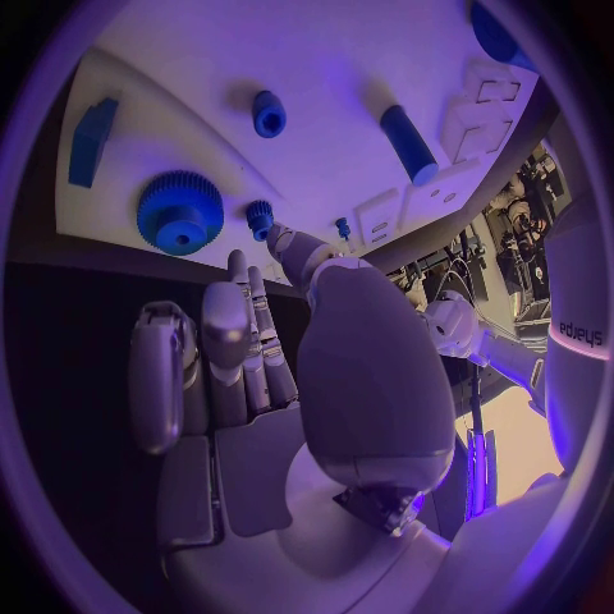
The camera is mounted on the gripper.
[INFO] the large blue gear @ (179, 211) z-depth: 8cm.
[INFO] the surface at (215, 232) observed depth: 11cm.
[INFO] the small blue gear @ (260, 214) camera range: 12cm.
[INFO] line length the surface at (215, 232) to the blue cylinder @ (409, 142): 13cm.
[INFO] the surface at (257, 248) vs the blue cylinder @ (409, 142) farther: The surface at (257, 248).
